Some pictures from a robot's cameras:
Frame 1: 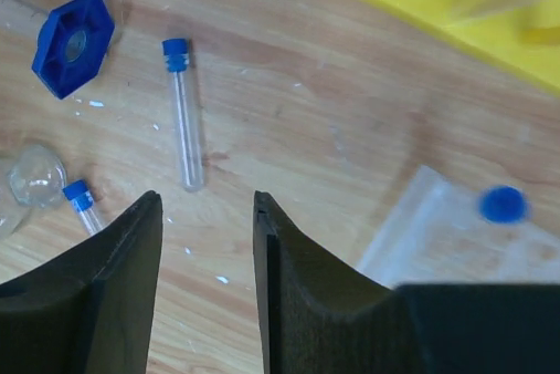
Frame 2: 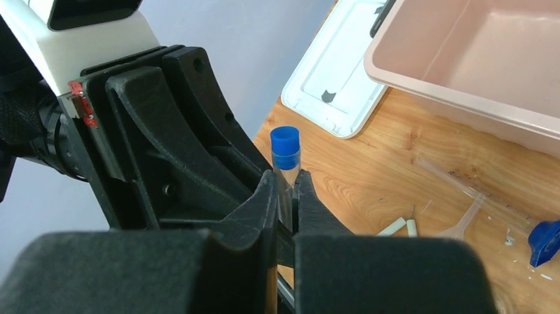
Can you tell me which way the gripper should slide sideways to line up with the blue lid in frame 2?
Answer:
Right
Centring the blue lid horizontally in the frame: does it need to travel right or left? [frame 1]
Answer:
Right
